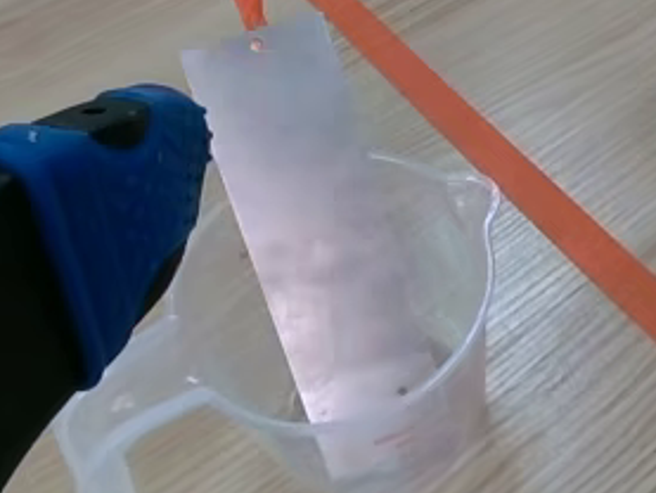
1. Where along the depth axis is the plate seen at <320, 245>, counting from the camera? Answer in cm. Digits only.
28.6
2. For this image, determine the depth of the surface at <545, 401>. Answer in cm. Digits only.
32.9
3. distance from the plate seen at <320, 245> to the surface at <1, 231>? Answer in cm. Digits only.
20.2
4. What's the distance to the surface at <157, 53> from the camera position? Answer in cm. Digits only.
47.6
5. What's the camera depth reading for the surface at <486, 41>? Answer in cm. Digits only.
43.8
